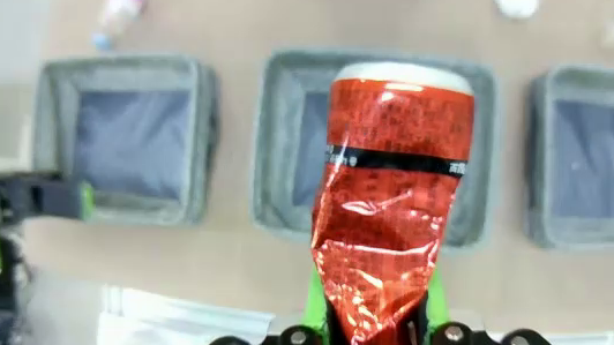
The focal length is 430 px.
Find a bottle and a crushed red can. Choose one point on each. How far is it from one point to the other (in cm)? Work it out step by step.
Bottle: at (126, 1), depth ≈ 55.8 cm
Crushed red can: at (399, 126), depth ≈ 12.8 cm
Gap across the image ≈ 43.7 cm
Depth gap = 55.8 − 12.8 = 43.0 cm
Total distance = √(gap across the image² + depth gap²) = √(43.7² + 43.0²) = 61.3 cm
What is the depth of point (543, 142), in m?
0.47
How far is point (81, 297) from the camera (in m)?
1.50
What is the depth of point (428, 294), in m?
0.14
